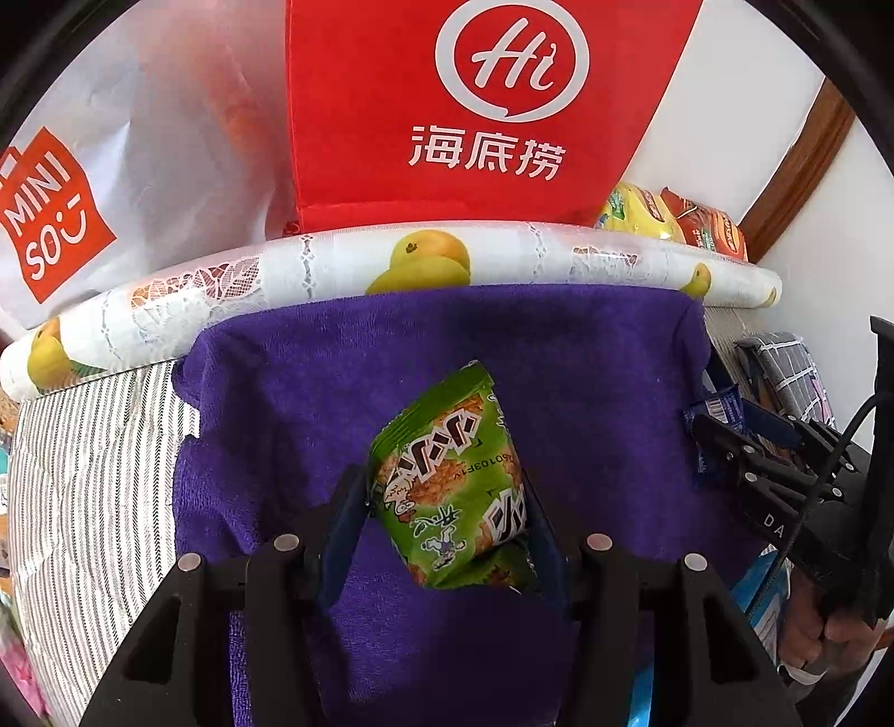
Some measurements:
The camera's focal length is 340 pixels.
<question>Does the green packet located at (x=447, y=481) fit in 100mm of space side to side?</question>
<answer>Yes</answer>
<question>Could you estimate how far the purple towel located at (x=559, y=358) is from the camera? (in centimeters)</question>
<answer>Approximately 20.4cm</answer>
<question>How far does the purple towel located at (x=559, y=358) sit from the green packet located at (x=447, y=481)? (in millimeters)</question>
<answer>Approximately 138mm</answer>
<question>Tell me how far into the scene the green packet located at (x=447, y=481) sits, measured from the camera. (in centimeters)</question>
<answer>Approximately 9.5cm</answer>
